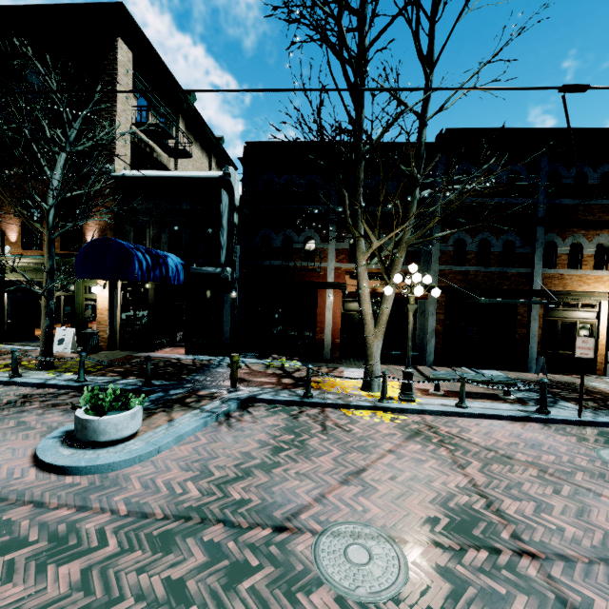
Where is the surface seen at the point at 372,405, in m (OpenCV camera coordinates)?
(1.73, 2.58, 7.76)

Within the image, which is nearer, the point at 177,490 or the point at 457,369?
the point at 177,490

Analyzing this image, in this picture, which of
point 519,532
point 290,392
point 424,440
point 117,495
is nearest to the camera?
point 519,532

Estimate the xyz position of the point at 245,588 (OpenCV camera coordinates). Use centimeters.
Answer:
(-57, 276, 296)

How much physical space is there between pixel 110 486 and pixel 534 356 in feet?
47.6

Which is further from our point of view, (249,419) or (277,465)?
(249,419)

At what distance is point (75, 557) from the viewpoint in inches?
127

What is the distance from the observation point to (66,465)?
15.1ft

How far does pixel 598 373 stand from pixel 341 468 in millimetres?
13413

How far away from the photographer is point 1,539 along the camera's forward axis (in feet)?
11.2

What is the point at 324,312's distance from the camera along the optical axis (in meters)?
13.7

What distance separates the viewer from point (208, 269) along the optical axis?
12.7m

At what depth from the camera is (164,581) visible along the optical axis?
9.81 feet

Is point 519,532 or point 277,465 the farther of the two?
point 277,465

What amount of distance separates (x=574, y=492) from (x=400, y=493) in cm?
278

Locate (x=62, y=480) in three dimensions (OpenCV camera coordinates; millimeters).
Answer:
(-3570, 2588, 4488)

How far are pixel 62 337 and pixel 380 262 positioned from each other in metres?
12.7

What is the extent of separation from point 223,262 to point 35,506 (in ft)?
30.7

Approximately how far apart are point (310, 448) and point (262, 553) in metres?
2.43

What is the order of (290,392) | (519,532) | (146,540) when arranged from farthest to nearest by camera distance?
(290,392) → (519,532) → (146,540)

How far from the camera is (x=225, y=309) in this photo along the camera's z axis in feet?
42.4

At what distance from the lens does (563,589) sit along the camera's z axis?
3090 mm

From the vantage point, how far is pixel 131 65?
43.8 ft
